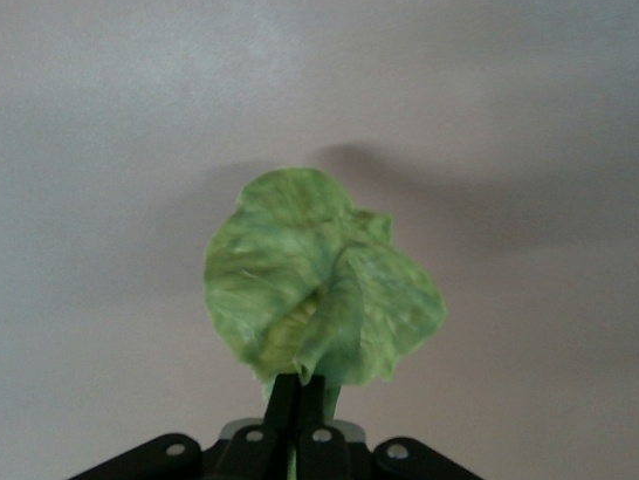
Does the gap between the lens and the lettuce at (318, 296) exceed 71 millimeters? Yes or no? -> Yes.
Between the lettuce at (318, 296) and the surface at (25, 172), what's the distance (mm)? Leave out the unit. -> 243
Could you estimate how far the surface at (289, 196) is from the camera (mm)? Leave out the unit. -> 173
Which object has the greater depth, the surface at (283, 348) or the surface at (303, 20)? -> surface at (303, 20)
